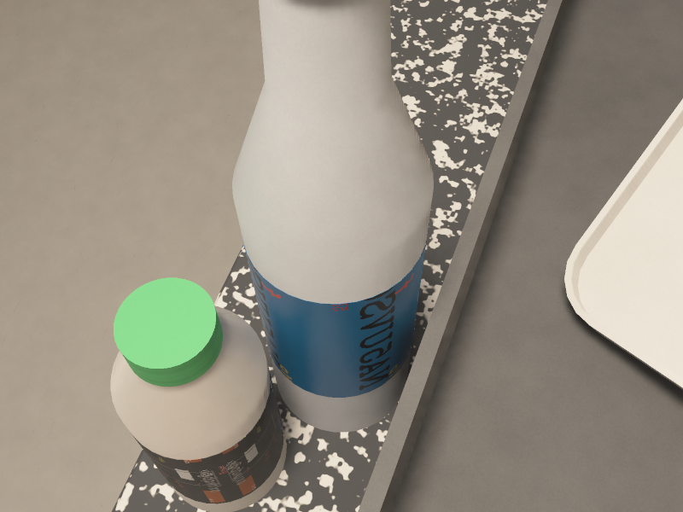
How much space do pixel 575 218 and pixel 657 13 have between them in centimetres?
17.2

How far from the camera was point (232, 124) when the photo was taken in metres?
1.637

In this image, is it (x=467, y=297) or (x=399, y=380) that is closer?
(x=399, y=380)

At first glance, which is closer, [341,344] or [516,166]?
[341,344]

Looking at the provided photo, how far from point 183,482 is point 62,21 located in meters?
1.810

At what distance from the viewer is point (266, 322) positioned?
263 millimetres

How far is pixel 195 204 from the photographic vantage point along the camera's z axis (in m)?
1.520

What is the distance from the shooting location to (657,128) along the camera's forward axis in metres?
0.407

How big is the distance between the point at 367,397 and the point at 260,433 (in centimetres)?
5.1

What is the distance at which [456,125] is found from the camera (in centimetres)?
41.5

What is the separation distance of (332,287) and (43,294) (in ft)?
4.342

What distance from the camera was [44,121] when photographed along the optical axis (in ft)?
5.420

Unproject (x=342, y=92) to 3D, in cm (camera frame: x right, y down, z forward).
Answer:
(0.0, -3.8, 17.0)

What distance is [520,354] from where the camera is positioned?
1.102 ft

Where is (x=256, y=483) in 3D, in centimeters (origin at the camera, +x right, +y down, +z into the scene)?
(-3.3, 8.9, 28.9)

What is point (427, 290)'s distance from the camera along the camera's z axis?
14.10 inches

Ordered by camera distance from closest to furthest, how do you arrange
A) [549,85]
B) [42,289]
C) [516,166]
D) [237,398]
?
[237,398], [516,166], [549,85], [42,289]

